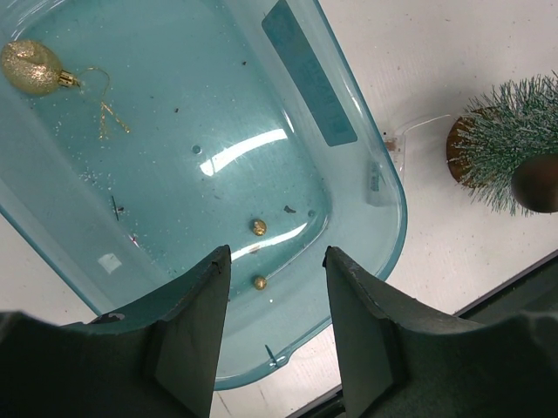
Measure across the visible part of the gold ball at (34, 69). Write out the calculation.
Real span ≈ 3.7 cm
Edge pixels: (15, 86), (54, 53)
Apparent span = sqrt((54 - 15)^2 + (86 - 53)^2) = 51 px
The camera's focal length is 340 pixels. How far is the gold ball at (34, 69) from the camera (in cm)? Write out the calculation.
Depth = focal length * real span / apparent span = 340 * 3.7 / 51 = 24.7 cm
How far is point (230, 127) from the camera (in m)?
0.322
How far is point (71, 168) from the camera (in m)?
0.287
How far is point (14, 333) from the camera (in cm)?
3.5
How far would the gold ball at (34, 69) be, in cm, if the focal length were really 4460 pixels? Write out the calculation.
Depth = focal length * real span / apparent span = 4460 * 3.7 / 51 = 323.6 cm
